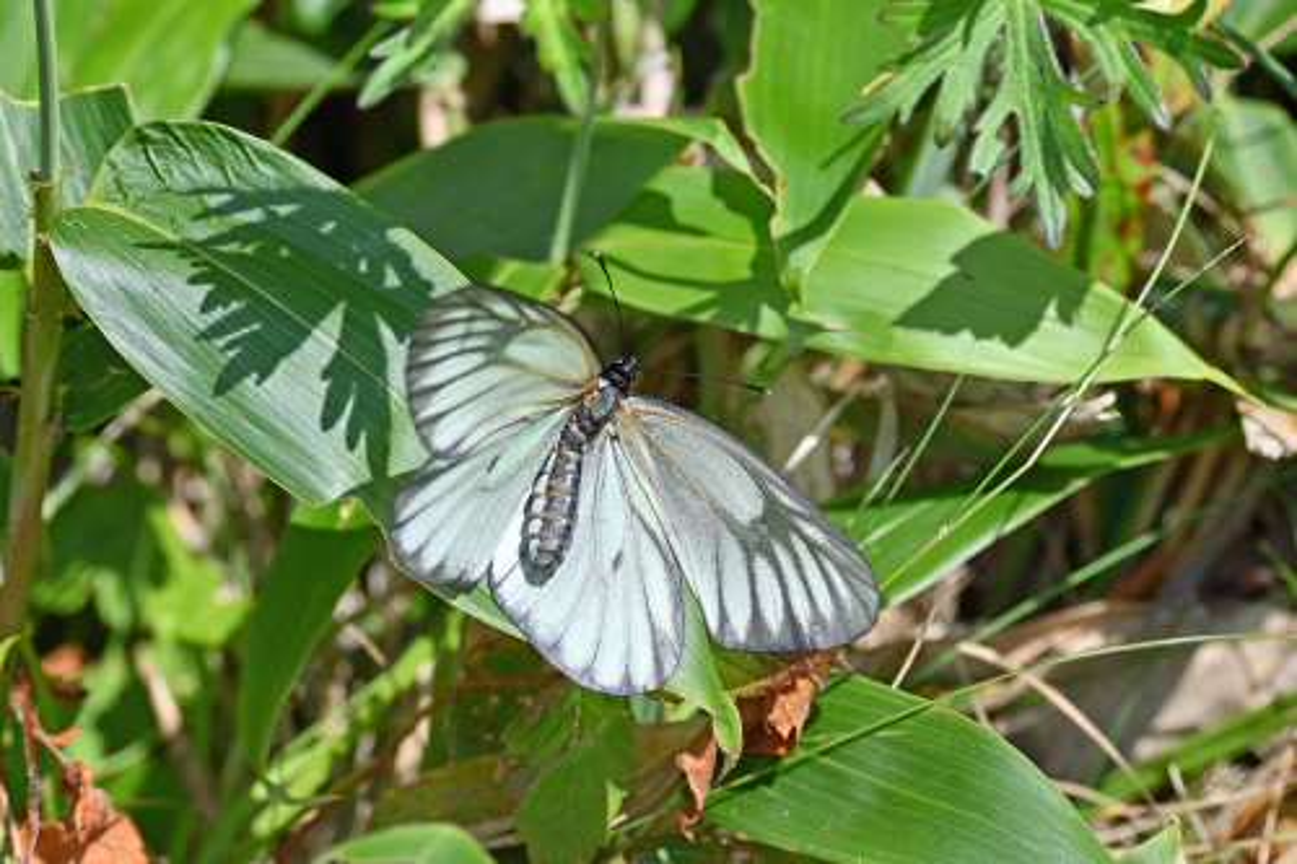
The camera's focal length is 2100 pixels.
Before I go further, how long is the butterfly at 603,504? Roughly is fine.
About 54 millimeters.

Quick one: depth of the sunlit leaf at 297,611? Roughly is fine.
About 260 millimeters.

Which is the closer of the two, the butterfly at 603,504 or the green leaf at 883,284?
The butterfly.

